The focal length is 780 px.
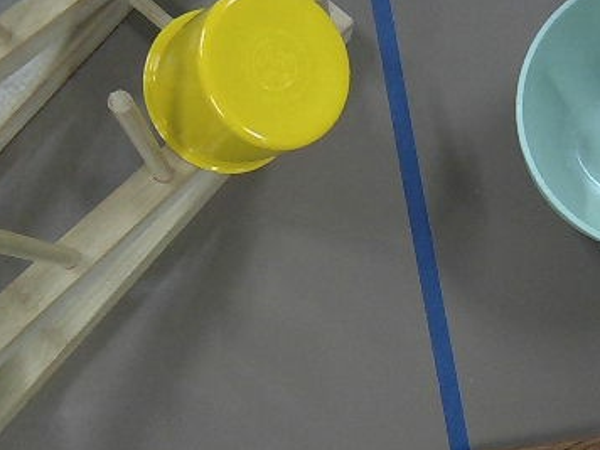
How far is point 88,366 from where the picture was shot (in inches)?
16.46

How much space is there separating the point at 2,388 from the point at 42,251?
0.387ft

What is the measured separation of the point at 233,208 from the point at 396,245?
0.292ft

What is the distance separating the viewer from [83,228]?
0.365 meters

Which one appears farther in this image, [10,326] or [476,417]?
[476,417]

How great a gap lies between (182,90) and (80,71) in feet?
0.435

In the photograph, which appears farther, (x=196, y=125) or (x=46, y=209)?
(x=46, y=209)

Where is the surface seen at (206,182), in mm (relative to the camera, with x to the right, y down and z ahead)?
(-47, -21, 407)

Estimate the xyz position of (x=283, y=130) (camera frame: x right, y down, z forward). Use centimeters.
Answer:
(-0.6, -3.8, 32.4)

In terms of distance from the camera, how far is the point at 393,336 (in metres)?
0.402

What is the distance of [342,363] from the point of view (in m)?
0.403

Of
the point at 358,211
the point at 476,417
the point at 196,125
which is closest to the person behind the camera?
the point at 196,125

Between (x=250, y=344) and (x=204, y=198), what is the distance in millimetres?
80

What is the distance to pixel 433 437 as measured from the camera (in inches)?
15.34

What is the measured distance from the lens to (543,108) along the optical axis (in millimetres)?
387

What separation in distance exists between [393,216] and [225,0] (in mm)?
148

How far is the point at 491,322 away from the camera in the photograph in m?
0.397

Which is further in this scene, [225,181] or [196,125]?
[225,181]

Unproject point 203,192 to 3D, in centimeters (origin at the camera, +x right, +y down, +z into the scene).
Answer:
(-4.9, -1.6, 41.0)

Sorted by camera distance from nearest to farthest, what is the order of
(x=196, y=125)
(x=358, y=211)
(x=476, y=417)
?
(x=196, y=125) < (x=476, y=417) < (x=358, y=211)

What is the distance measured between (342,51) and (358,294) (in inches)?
5.18

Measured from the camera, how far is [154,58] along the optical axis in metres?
0.369

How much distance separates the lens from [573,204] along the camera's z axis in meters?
0.378
